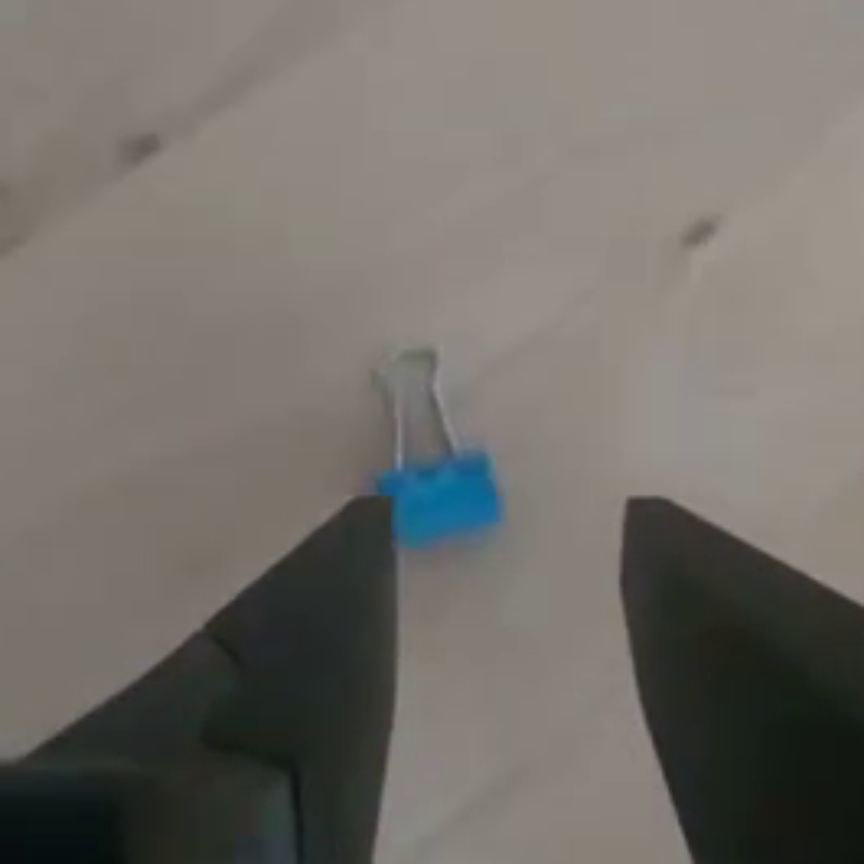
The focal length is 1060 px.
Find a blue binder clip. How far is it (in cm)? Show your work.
Location: (445, 493)
Edges: (401, 355), (452, 540)
Apparent size = √((452 − 401)² + (540 − 355)²) = 192 px
Real size ≈ 2.5 cm
Depth = focal length × real size ÷ apparent size = 1060 × 2.5 ÷ 192 = 13.8 cm
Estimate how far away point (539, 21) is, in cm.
13.7
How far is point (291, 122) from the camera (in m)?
0.131
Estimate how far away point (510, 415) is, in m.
0.139
